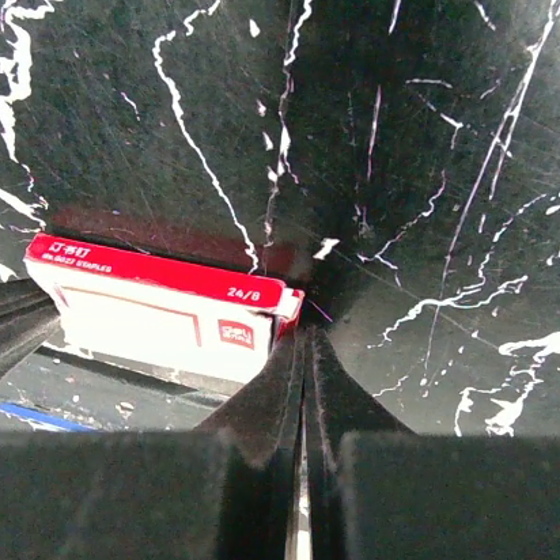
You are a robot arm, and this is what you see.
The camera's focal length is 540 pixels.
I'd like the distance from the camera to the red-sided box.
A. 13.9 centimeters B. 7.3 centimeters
A
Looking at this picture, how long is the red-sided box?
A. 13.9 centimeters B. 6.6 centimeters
B
